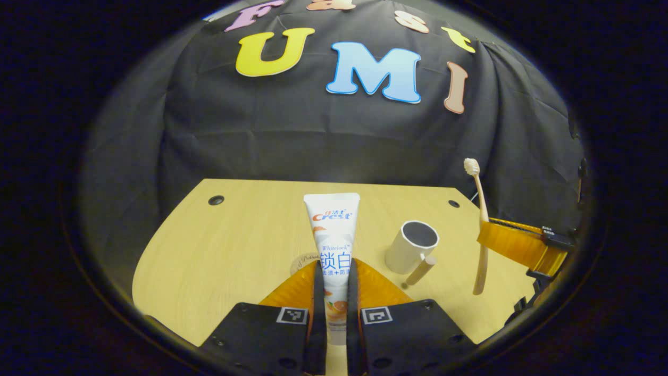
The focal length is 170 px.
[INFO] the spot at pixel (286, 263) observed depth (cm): 28.8
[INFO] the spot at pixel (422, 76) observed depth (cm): 55.6
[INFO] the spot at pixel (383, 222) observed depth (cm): 46.6
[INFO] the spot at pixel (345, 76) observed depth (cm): 57.1
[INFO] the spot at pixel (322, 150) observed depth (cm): 72.2
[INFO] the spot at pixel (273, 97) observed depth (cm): 58.6
